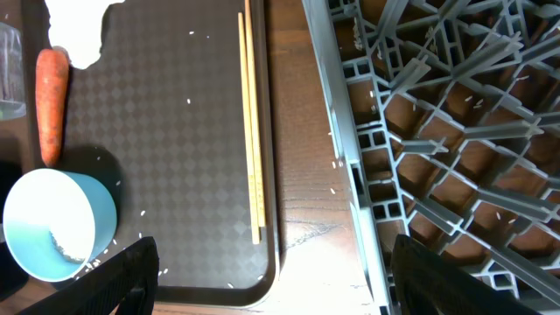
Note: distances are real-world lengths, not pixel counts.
- est. distance the spot at (192, 284) to the spot at (273, 36): 283 mm
- camera range to the spot at (514, 31): 238 mm
- true distance the spot at (514, 31) to the spot at (387, 297): 242 mm
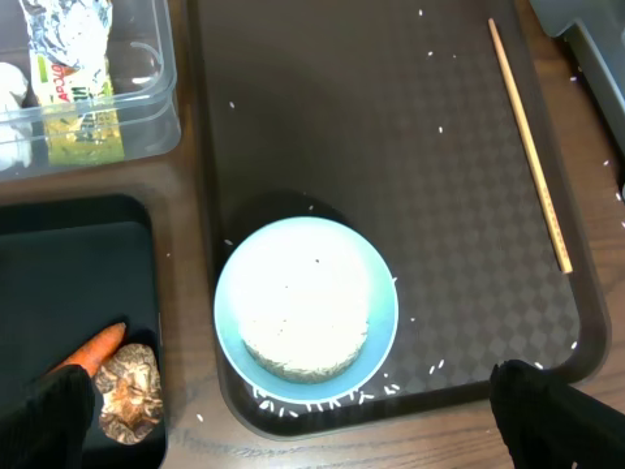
- est. distance the spot at (108, 291) to the spot at (210, 265): 76 mm
- camera range to the spot at (81, 334): 293 mm
- true distance the spot at (244, 351) to the spot at (442, 145): 234 mm
